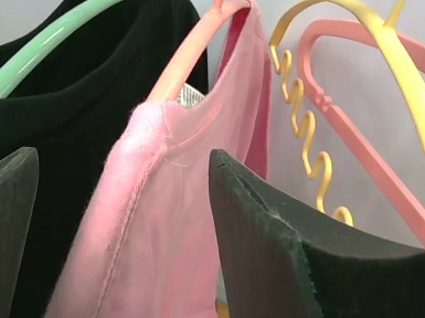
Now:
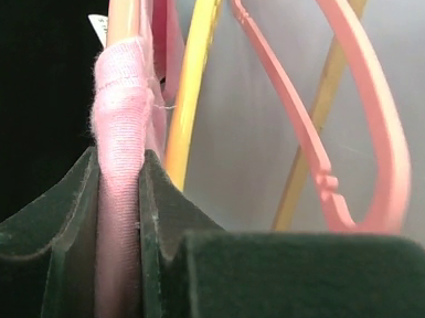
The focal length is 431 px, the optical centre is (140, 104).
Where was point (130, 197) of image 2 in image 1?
moved
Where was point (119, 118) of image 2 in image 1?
moved
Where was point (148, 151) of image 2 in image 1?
moved
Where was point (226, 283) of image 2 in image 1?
on the gripper
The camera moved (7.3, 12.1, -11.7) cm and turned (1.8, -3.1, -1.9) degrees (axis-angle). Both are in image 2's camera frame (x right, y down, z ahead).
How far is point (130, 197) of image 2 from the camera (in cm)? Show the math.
In image 1: it moved, so can't triangulate
Depth by eye ~ 11.7 cm
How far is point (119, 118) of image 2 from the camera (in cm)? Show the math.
In image 1: it moved, so can't triangulate
Depth by eye ~ 12.6 cm
